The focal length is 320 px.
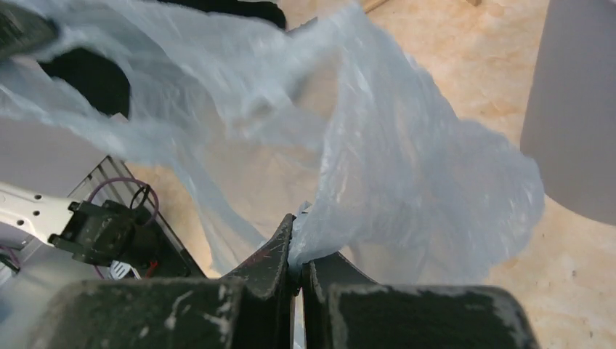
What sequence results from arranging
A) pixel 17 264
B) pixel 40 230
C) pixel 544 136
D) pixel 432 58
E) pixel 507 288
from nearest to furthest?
pixel 544 136 → pixel 507 288 → pixel 40 230 → pixel 432 58 → pixel 17 264

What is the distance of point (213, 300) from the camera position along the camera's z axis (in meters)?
0.032

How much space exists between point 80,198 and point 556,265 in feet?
2.777

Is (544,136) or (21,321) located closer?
(544,136)

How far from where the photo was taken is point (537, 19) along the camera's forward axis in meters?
0.470

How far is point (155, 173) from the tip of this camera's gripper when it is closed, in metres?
0.569

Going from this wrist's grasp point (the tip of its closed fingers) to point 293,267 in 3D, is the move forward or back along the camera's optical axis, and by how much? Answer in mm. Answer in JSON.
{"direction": "back", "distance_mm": 60}

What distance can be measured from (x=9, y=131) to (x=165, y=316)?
77.5 centimetres

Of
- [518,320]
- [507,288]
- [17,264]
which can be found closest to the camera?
[518,320]

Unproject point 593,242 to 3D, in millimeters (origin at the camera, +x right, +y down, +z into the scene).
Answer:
(302, 70, 328)

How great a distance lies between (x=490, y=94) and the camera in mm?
444

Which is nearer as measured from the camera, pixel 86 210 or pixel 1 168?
pixel 86 210

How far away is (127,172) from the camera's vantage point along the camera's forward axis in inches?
26.08

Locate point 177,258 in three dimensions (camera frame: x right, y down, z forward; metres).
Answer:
(-0.214, 0.133, 0.511)

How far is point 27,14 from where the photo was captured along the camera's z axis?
0.490 feet

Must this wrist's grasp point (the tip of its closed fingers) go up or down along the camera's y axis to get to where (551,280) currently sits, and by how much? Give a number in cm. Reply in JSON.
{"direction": "down", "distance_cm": 8.9}

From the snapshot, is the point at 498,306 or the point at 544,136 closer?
the point at 498,306

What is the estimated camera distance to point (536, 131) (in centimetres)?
31.4

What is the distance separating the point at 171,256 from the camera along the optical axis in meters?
0.516

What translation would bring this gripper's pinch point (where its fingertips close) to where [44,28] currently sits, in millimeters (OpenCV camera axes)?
(-126, -93, 4)

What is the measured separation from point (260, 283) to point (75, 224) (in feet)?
1.497

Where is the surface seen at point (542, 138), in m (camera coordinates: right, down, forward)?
(0.229, -0.037, 0.304)

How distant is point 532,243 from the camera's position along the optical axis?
34.7cm

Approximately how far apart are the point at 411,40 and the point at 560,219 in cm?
35.9

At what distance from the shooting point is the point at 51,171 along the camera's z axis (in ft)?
2.153

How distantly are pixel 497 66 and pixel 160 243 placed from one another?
60.3 centimetres

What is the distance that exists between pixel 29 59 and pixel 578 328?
1.574 feet
